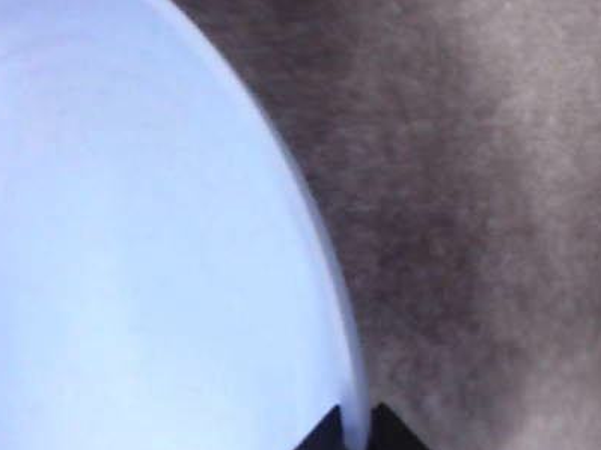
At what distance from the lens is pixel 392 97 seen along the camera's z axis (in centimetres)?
15.8

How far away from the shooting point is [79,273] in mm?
177

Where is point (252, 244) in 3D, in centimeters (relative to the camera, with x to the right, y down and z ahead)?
(-1.0, 0.4, 13.7)

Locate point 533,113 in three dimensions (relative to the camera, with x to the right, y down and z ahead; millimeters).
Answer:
(49, -24, 142)

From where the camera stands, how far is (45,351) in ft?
0.62

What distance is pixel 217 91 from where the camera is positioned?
0.439 feet

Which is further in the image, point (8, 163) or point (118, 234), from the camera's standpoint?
point (8, 163)

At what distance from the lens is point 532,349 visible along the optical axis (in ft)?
0.46

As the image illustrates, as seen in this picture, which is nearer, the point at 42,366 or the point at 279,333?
the point at 279,333

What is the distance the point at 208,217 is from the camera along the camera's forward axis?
14.4 cm

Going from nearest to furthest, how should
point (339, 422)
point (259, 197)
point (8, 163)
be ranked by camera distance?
point (339, 422) → point (259, 197) → point (8, 163)

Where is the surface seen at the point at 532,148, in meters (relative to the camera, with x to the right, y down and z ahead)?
(0.049, -0.016, 0.142)

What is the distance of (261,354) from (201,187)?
37 mm

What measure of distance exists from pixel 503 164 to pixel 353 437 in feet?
0.23

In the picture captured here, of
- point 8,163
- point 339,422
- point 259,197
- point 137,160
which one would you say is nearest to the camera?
point 339,422

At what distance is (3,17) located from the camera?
0.534 feet

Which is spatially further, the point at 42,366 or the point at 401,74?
the point at 42,366

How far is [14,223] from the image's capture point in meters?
0.19

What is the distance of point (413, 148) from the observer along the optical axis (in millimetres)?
156

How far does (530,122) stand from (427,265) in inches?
1.52

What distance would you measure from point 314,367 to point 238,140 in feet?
0.15

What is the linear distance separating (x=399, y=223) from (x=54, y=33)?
3.43 inches
